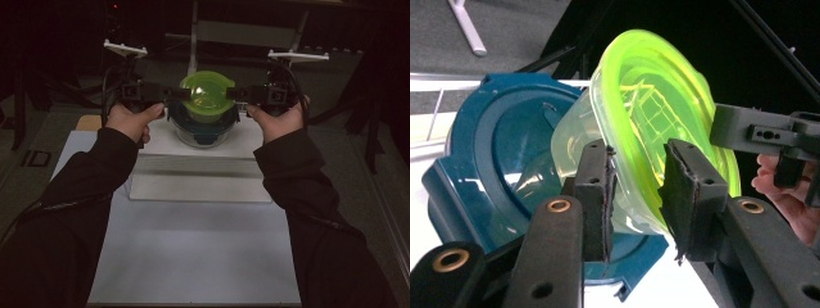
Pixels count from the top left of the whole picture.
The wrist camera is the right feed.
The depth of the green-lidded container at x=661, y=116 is 19.8 cm.
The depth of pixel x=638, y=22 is 133.4 cm.
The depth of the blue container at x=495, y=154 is 14.6 cm.
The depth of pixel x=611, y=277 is 14.4 cm.
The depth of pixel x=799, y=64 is 97.5 cm.
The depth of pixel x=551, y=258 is 5.4 cm.
